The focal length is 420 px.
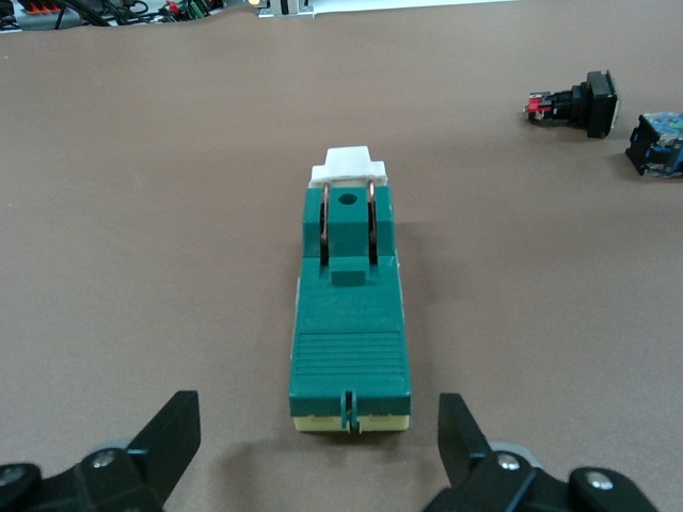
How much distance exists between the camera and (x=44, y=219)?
0.272 metres

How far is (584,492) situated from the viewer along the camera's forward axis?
0.304 ft

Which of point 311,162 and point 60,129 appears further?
point 60,129

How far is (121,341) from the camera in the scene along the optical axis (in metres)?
0.198

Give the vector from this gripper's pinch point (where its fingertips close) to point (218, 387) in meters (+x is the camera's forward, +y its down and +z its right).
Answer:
(0.014, -0.007, -0.045)

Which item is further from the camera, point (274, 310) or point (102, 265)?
point (102, 265)

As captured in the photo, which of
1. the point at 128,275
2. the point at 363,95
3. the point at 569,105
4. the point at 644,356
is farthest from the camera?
the point at 363,95

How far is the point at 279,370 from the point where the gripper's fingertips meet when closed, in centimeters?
3.0

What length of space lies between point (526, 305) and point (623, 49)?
419 mm

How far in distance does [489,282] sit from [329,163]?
104mm

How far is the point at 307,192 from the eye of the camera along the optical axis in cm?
19.9

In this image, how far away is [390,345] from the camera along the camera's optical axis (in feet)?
0.510

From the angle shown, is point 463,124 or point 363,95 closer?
point 463,124

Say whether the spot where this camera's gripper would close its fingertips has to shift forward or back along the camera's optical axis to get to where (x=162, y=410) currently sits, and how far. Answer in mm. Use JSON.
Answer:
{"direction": "back", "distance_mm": 30}

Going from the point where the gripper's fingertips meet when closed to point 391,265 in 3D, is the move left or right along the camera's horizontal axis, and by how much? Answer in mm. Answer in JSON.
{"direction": "right", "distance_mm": 31}

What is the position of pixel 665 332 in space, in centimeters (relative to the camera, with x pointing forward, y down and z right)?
(18.9, 3.3, 14.8)

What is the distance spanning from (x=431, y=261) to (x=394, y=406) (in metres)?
0.102

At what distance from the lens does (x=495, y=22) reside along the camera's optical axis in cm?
54.7

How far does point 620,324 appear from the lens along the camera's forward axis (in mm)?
193

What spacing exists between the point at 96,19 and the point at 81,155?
44.3 centimetres

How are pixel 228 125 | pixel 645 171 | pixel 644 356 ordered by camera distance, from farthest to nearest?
pixel 228 125 → pixel 645 171 → pixel 644 356

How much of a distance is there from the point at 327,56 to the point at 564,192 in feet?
1.074

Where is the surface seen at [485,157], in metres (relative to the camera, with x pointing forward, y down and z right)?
(0.305, -0.077, 0.104)

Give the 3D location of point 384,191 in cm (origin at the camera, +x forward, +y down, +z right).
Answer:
(19.7, -3.3, 1.9)

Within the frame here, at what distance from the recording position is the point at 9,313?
0.214 m

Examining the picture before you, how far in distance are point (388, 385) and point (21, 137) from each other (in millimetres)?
400

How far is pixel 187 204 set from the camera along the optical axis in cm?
27.7
